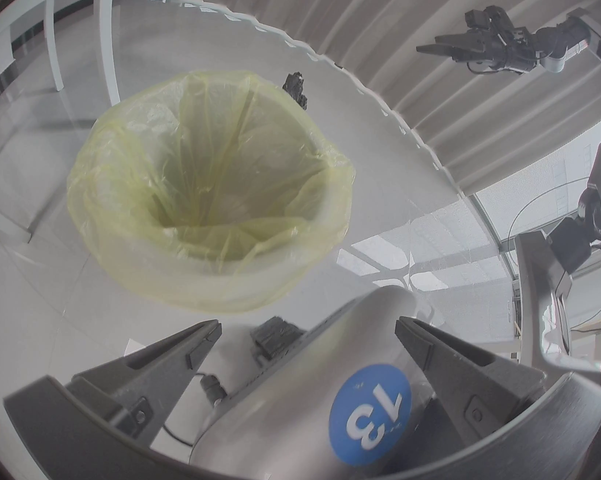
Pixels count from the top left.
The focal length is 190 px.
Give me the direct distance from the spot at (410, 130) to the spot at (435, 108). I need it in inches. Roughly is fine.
around 9 inches
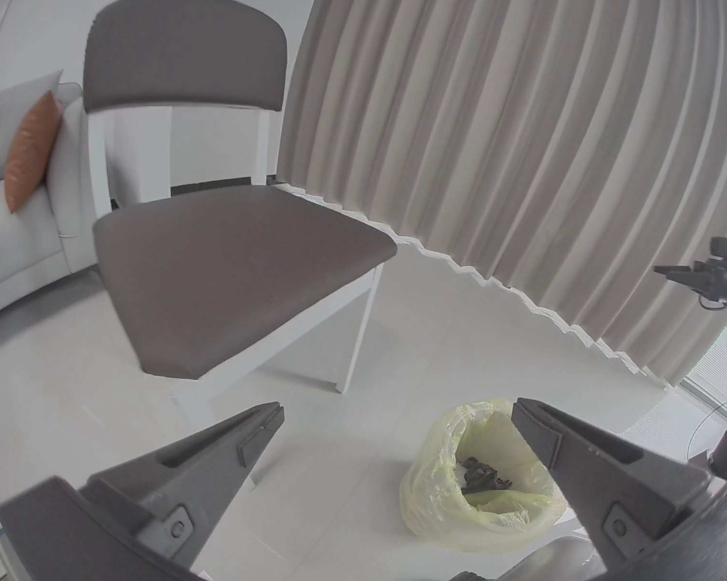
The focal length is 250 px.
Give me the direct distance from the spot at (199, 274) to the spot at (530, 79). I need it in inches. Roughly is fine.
around 61 inches
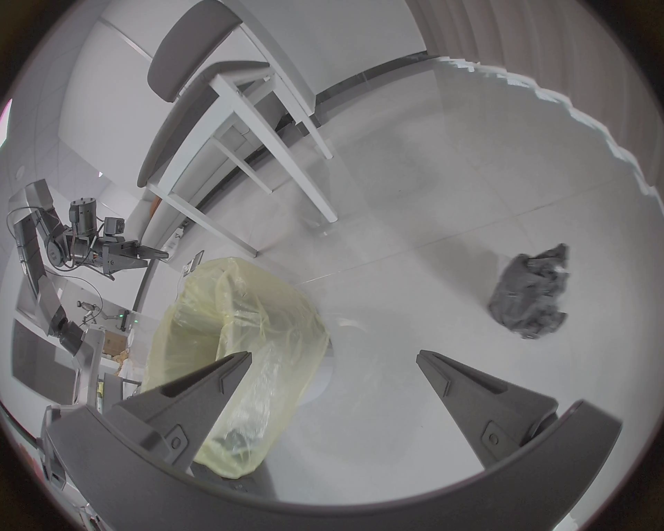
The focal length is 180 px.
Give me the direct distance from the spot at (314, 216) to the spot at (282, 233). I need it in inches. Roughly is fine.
around 5 inches
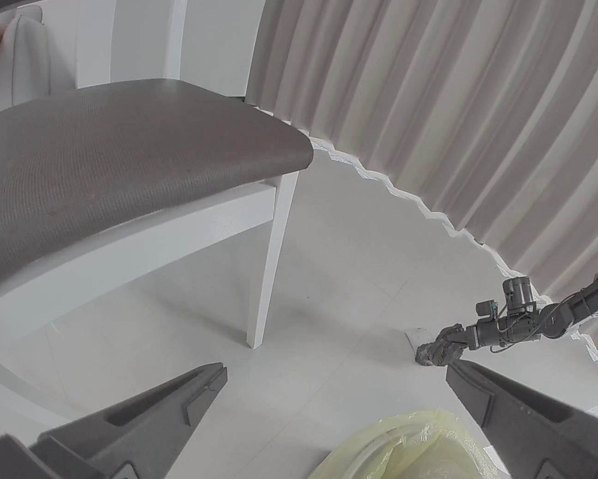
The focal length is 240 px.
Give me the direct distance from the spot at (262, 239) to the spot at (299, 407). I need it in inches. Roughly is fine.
around 14 inches
